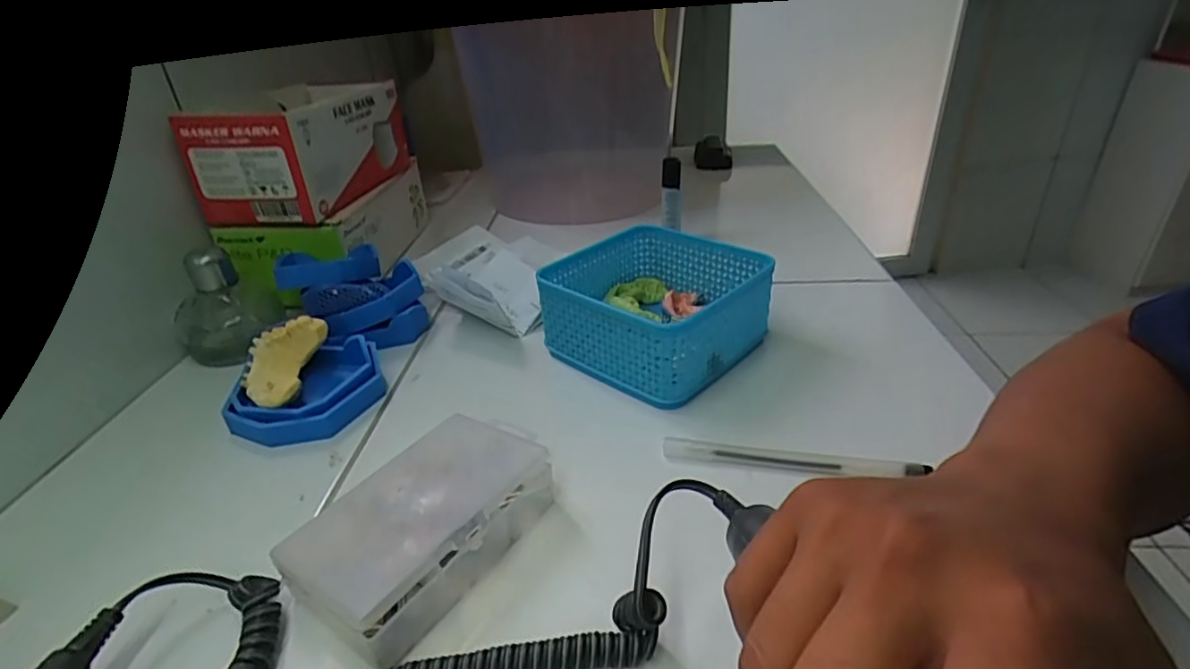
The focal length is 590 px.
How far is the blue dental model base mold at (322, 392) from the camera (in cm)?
39.6
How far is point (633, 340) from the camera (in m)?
0.405
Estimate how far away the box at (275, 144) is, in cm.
54.6
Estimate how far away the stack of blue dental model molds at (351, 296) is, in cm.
48.3
